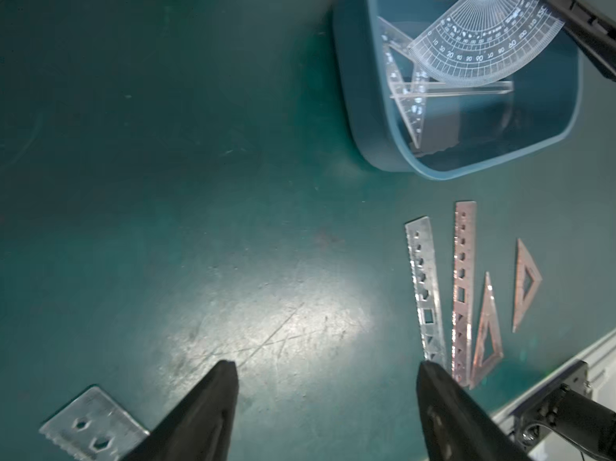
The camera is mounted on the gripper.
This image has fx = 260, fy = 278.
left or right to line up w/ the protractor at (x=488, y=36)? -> From what I can see, right.
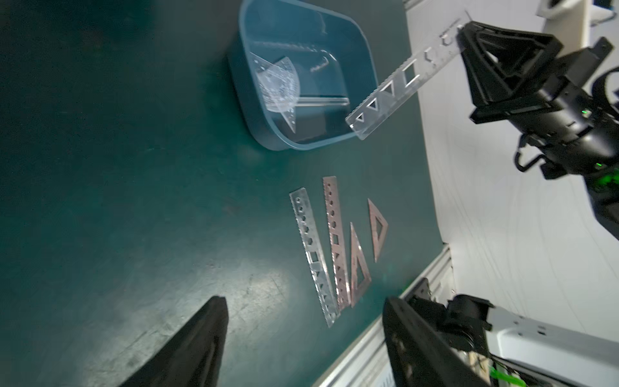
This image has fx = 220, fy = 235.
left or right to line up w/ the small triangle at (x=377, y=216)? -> From what I can see, right.
